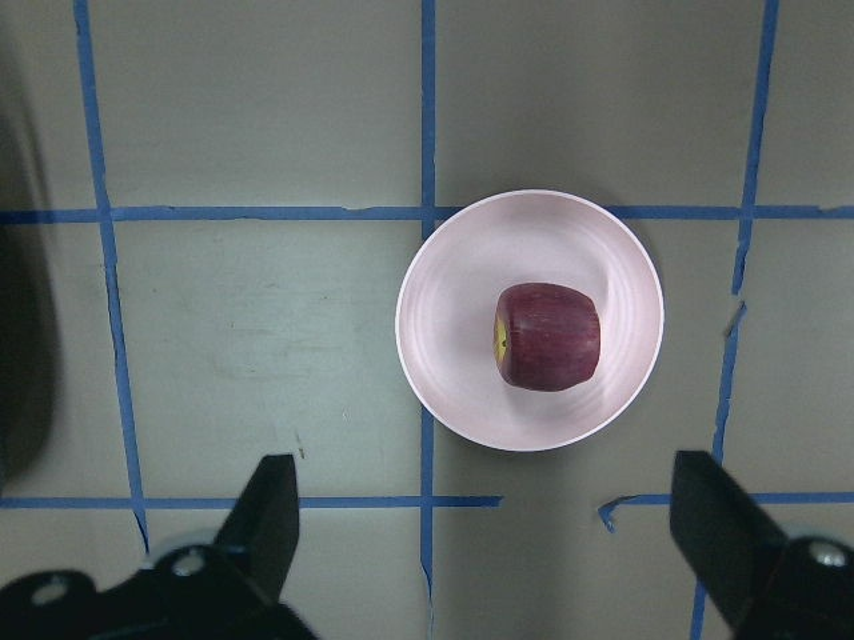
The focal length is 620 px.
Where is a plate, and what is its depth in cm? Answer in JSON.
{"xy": [455, 372], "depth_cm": 48.8}
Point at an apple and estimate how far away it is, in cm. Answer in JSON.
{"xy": [546, 335], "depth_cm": 40.3}
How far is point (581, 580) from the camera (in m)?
0.540
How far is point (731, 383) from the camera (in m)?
0.500
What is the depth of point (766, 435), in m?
0.511
